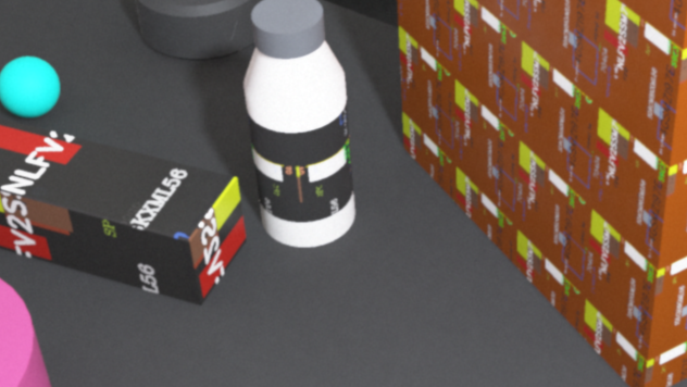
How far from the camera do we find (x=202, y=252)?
623 millimetres

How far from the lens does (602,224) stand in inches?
21.82

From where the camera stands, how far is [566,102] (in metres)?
0.544

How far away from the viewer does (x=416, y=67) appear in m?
0.657

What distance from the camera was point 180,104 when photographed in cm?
74.6

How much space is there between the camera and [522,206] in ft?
2.007

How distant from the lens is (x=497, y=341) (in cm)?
60.8

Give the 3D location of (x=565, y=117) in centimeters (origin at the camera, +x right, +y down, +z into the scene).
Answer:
(8.5, -2.9, 54.9)

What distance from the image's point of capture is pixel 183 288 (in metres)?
0.632

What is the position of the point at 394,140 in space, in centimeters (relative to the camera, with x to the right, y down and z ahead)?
(2.5, -2.6, 71.3)

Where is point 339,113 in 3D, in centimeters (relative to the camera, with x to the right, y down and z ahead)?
(-0.2, -3.5, 62.2)

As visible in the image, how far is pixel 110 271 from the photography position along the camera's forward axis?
0.646 metres
